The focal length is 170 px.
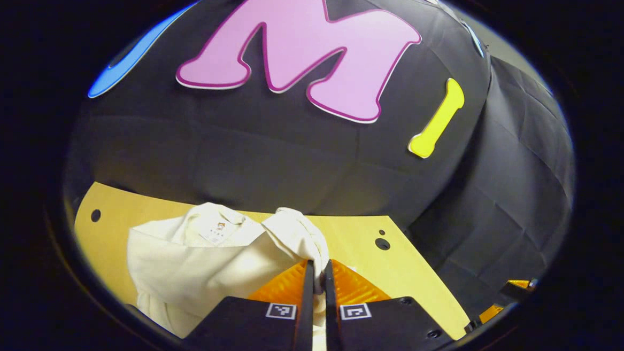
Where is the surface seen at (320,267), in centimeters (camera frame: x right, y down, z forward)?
(0.5, 8.0, 11.4)

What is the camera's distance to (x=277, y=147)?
30.7cm

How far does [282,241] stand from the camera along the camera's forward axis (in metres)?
0.135

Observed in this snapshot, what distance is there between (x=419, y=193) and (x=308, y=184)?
0.435 m

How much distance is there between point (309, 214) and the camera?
46.4cm

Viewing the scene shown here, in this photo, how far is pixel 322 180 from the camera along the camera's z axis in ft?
1.253

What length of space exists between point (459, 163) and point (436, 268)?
1.825ft

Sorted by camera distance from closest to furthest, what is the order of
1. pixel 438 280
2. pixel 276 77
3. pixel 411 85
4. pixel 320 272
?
pixel 320 272 → pixel 276 77 → pixel 411 85 → pixel 438 280

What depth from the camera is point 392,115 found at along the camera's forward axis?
0.310 m

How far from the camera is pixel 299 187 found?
1.252ft

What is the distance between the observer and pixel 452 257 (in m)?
0.468

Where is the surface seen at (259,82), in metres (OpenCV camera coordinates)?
(-0.083, -0.166, 0.220)

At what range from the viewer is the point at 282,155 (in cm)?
31.9

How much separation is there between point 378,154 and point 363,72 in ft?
0.698

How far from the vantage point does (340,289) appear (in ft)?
0.261

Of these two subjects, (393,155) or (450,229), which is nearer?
(393,155)

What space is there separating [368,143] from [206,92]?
0.331 metres

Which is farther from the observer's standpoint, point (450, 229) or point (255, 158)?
point (450, 229)

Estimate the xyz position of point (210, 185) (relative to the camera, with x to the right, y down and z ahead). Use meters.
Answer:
(-0.220, 0.022, 0.324)

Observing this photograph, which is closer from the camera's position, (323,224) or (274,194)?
(274,194)

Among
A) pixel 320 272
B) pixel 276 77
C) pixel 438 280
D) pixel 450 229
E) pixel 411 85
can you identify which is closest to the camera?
pixel 320 272

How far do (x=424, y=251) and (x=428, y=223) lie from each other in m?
0.163

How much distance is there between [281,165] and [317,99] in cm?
15.9
